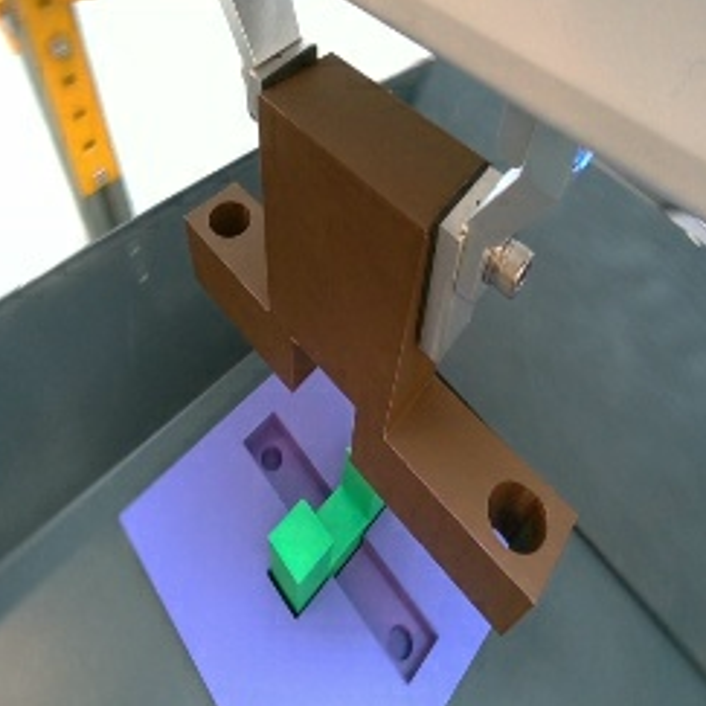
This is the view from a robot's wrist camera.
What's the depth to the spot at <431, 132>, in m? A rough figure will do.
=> 0.12
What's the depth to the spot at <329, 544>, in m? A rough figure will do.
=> 0.29
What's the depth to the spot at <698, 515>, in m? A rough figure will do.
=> 0.38
